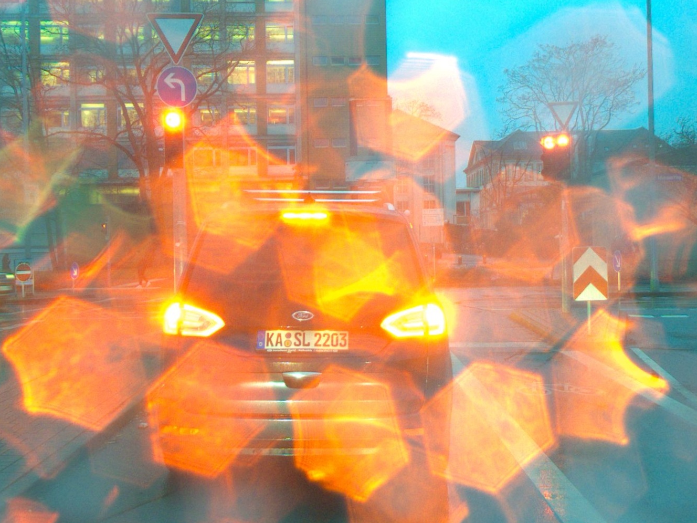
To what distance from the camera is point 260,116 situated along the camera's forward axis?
1281 centimetres

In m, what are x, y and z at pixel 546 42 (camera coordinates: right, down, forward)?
(3.60, -3.79, 15.23)

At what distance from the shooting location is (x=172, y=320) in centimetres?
466

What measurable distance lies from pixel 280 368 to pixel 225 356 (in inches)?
12.0

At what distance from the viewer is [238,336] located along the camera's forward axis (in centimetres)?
470

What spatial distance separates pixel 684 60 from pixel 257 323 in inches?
368

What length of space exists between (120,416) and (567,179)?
7.85 m

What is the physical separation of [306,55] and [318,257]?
8541mm

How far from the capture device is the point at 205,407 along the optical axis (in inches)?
185

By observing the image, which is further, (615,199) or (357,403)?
(615,199)

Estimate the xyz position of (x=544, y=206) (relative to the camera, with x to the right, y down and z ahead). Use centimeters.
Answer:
(291, -78, 1250)

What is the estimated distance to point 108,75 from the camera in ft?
40.3

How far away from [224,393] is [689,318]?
9241 mm

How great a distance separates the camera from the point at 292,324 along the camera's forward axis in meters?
4.73

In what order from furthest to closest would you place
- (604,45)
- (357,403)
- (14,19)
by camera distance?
(604,45), (14,19), (357,403)

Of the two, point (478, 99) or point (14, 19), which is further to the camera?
point (478, 99)

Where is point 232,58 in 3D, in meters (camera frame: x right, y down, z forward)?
(-1.73, -2.88, 12.60)

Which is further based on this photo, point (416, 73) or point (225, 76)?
point (416, 73)

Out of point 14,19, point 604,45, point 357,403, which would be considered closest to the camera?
point 357,403

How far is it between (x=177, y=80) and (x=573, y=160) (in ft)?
19.5

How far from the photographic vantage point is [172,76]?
40.9 ft

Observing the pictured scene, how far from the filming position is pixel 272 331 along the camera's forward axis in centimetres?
474

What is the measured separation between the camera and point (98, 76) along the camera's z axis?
12259 millimetres
